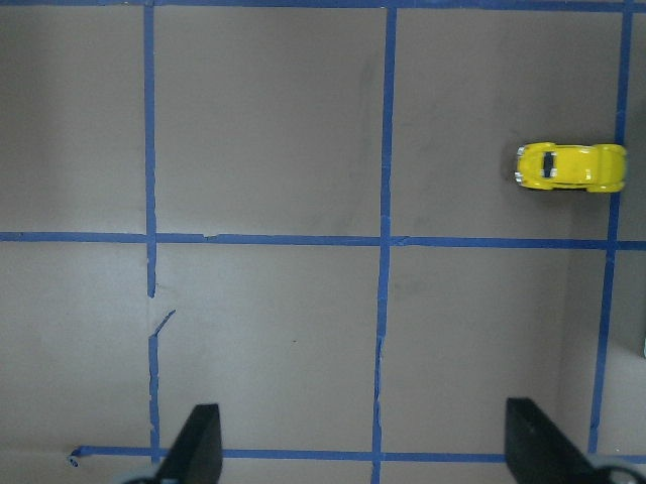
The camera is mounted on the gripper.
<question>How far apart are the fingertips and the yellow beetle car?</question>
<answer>38.9 cm</answer>
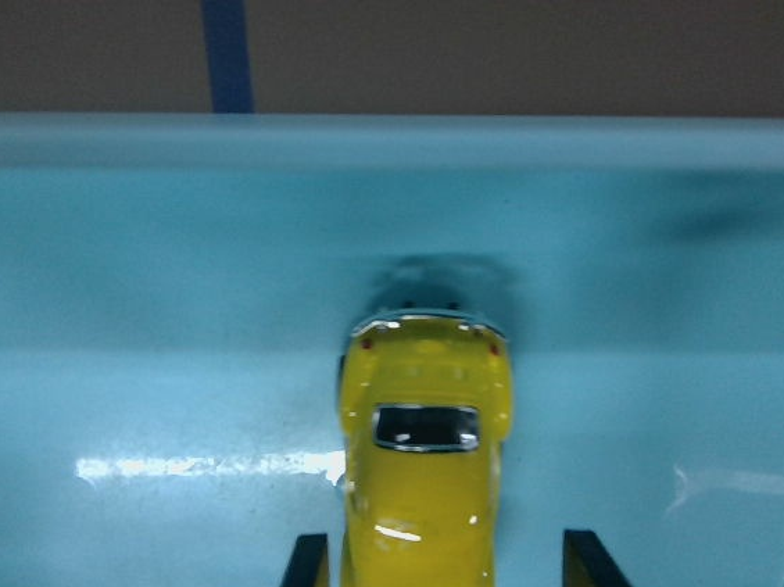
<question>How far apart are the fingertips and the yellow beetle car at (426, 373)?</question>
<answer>5.0 cm</answer>
